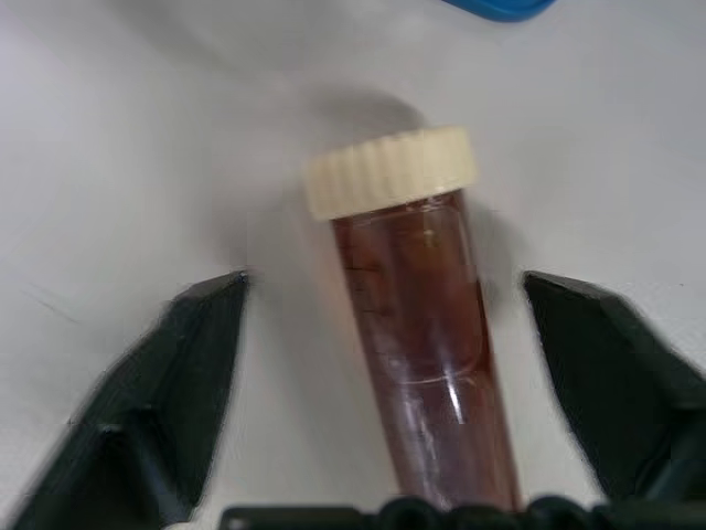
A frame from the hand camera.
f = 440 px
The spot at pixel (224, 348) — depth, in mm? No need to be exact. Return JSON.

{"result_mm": 85}

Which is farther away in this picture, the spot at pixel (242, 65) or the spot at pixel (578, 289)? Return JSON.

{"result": "spot at pixel (242, 65)"}

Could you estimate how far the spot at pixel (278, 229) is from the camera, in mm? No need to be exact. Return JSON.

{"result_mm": 109}

